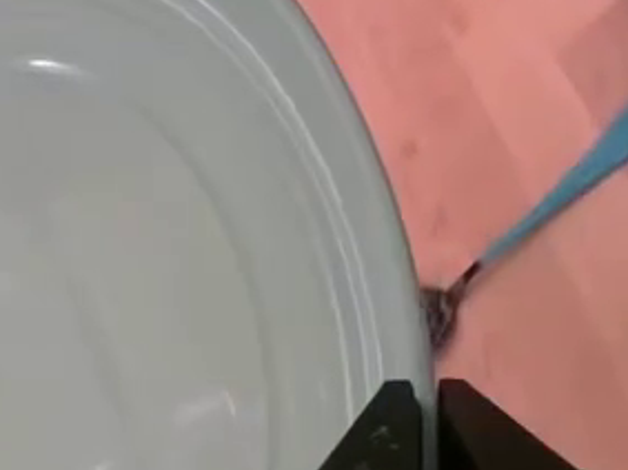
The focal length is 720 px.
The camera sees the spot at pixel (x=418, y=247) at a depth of 0.404 metres.
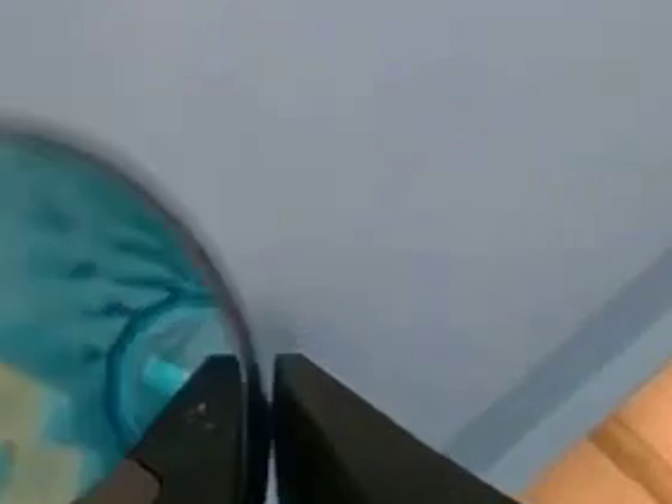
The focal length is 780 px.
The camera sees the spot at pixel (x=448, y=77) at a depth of 0.261 metres.
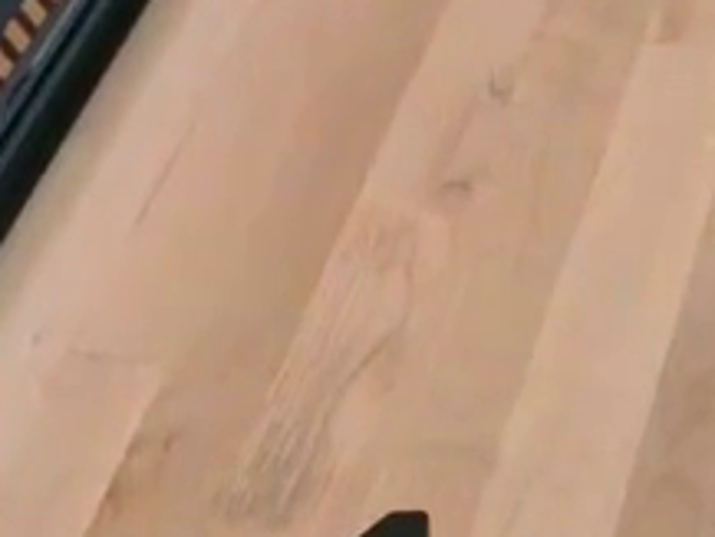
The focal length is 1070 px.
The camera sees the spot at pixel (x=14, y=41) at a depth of 1.954 metres.
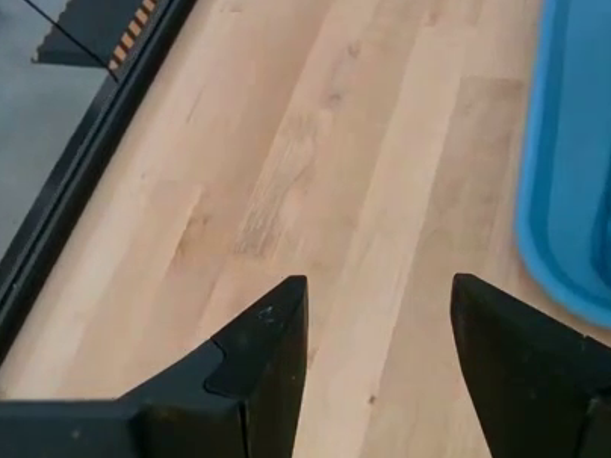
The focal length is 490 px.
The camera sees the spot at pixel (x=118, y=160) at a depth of 0.461 metres.
